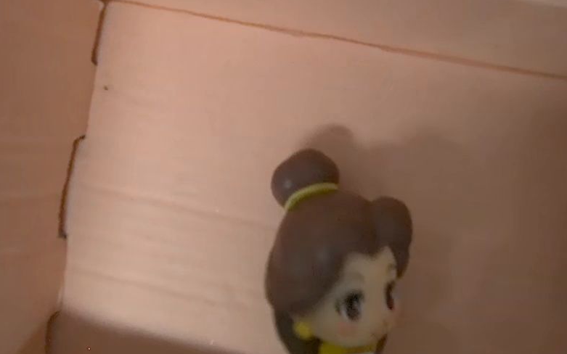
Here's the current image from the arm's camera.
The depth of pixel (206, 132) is 13.9 cm.
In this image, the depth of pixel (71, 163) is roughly 14.5 cm.
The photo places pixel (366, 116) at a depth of 13.0 cm.
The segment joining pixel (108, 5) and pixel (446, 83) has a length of 9.5 cm.
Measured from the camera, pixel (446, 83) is 12.6 cm away.
